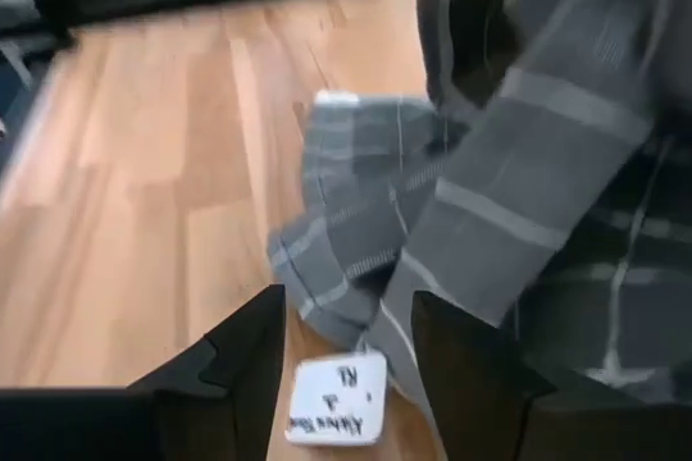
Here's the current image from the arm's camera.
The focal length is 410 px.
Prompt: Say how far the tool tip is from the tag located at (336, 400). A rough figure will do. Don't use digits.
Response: seventy-five millimetres

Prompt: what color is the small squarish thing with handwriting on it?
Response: It's white with dark handwriting.

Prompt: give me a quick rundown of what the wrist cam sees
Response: A gray plaid cloth with lighter stripes is bunched up on a wooden surface, filling much of the right side. A small white squarish piece with handwriting sits at the bottom between two black gripper fingers. The image is a bit blurry.

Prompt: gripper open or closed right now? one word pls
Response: Open

